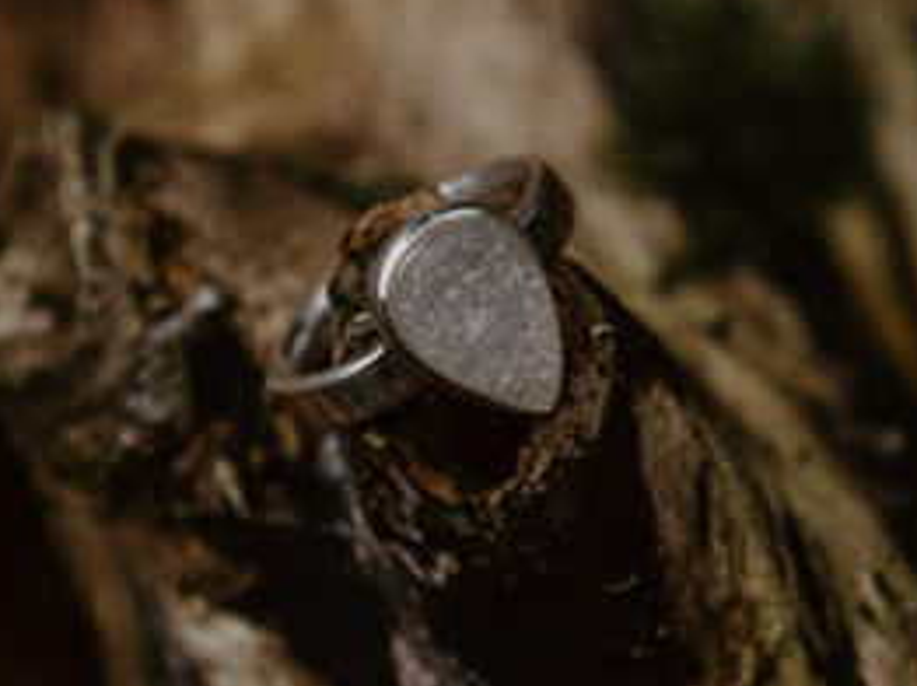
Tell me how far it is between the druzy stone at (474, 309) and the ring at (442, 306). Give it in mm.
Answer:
~2 millimetres.
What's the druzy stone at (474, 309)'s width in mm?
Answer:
~10 millimetres.
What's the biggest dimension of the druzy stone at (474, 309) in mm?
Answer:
~13 millimetres.
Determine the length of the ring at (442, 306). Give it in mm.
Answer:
~20 millimetres.
